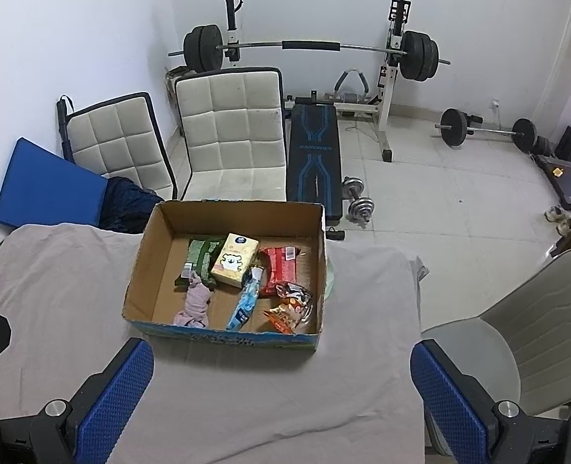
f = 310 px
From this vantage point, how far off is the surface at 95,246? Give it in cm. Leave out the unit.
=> 66
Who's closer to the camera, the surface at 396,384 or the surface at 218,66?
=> surface at 396,384
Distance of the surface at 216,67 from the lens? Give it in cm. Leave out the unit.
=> 165
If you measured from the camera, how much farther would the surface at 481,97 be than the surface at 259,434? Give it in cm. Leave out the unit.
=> 152
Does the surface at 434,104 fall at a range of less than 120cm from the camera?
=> No
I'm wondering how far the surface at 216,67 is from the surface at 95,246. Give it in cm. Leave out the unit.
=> 142
